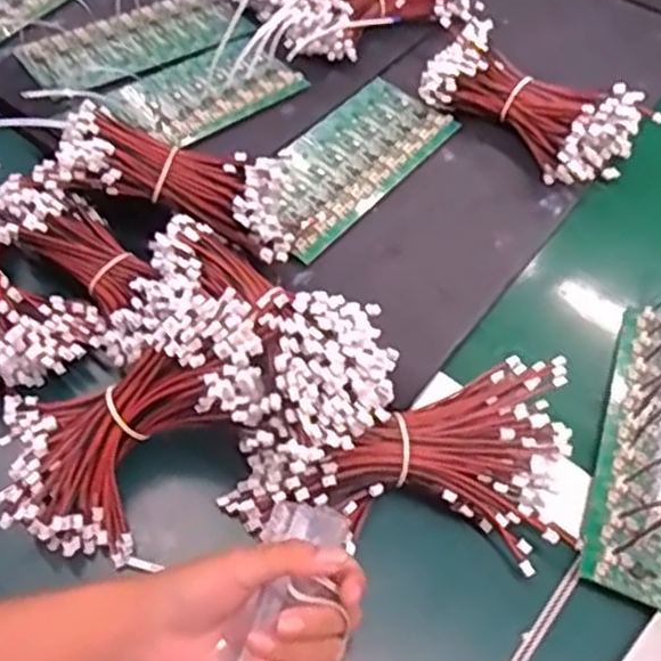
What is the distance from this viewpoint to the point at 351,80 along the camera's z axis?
642 millimetres

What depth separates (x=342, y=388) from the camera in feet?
1.399

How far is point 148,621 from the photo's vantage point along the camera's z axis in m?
0.380

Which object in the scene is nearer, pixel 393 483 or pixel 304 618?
pixel 304 618

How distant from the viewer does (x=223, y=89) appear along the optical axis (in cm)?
59.6

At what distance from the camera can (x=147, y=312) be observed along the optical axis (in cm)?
46.0

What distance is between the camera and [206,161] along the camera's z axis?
493mm

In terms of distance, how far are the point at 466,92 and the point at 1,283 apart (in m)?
0.380

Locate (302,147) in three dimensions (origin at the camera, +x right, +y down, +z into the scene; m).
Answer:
(-0.023, -0.142, 0.586)

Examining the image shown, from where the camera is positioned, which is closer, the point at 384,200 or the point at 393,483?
the point at 393,483

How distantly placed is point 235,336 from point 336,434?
3.01 inches

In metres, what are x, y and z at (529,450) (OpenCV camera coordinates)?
(0.106, 0.064, 0.446)

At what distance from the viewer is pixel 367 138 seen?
603mm

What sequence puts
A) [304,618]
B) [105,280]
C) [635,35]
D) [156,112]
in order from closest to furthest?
[304,618] < [105,280] < [156,112] < [635,35]

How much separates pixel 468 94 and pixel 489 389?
26.6cm

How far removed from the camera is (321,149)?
1.929 feet

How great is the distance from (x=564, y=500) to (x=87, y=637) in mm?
293

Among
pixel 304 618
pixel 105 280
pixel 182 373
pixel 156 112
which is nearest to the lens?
pixel 304 618

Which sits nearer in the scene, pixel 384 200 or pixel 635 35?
pixel 384 200

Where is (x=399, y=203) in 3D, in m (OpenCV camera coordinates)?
(0.049, -0.096, 0.578)

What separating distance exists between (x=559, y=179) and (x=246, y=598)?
1.253 ft

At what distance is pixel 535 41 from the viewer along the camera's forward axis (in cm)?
68.1
